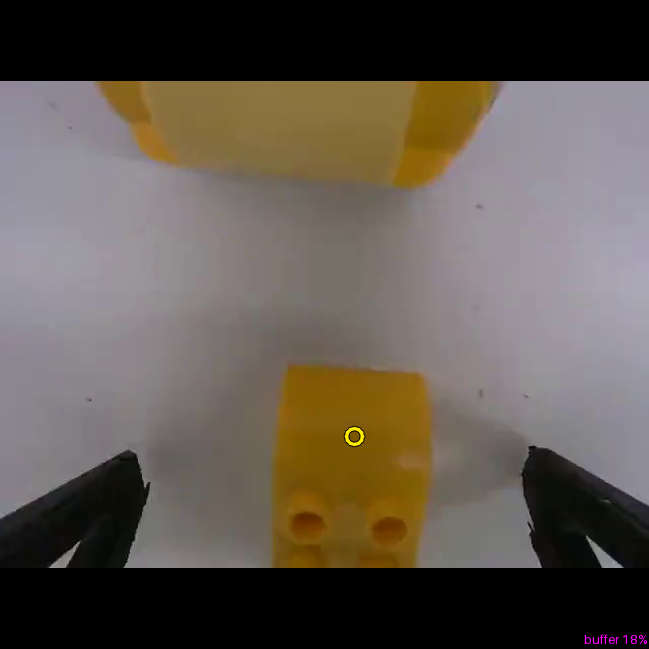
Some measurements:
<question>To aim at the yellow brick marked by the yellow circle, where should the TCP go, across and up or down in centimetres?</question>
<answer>0.3cm right, then 2.2cm up</answer>
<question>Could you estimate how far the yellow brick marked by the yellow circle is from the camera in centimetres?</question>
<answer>7.4cm</answer>
